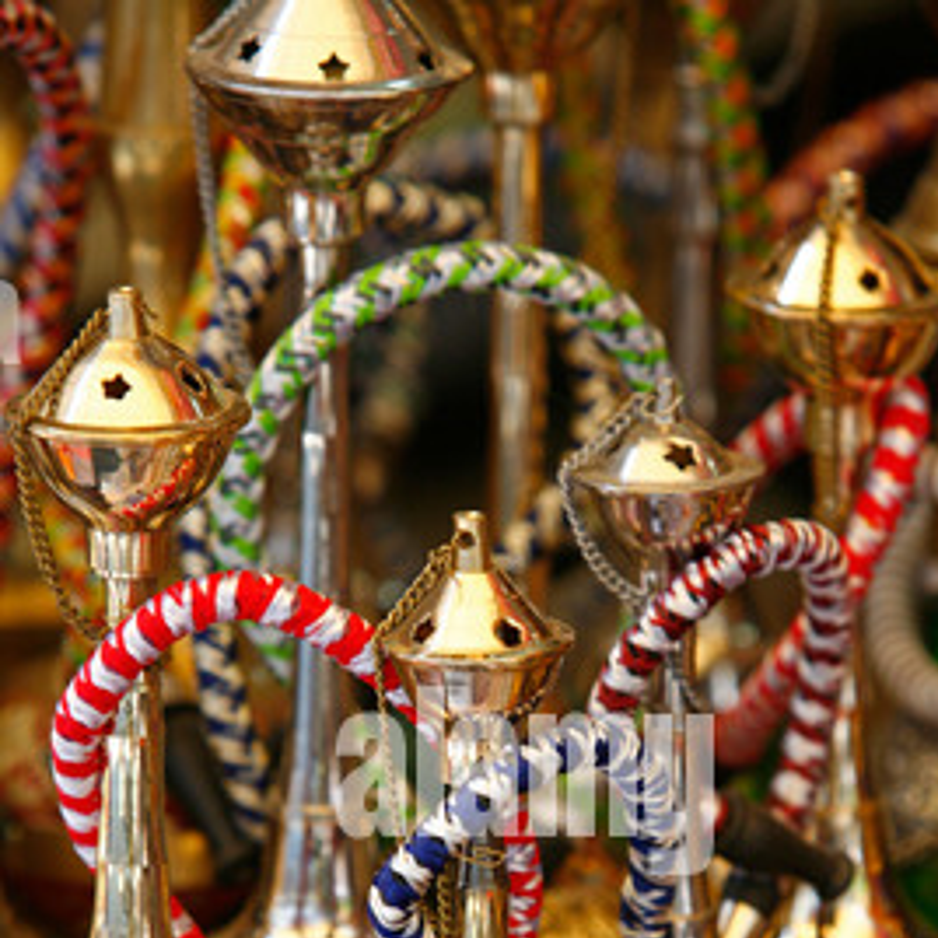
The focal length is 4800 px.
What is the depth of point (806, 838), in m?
1.483
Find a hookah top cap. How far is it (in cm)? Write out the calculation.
Location: (127, 425)
Opposite edges: (127, 530), (131, 288)
Size in pixels = sqrt((131 - 127)^2 + (530 - 288)^2) = 242 px
True size: about 6.5 cm
Depth = focal length * true size / size in pixels = 4800 * 6.5 / 242 = 128.9 cm
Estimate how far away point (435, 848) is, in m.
1.288
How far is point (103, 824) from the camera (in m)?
1.325
